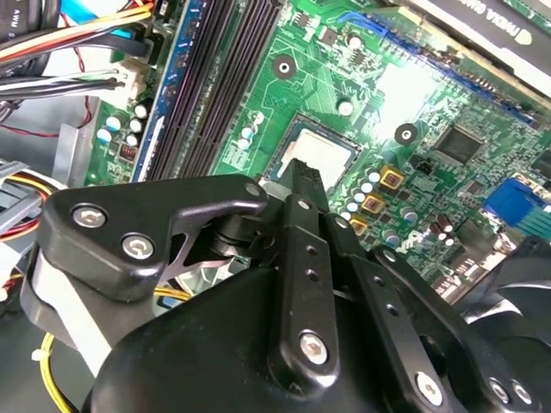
Prompt: Depth to the spot at pixel <201, 146>, please. Use centimetres. No need to be exact. Don't use digits.
Response: nineteen centimetres

Prompt: What depth does the camera see the spot at pixel <96, 69> at in centimetres? No need to be exact. Don't use digits.
Response: eighteen centimetres

Prompt: Estimate how far from the lens the spot at pixel <261, 143> is. Use centimetres. No need to be exact. Don't use digits.
Response: nineteen centimetres

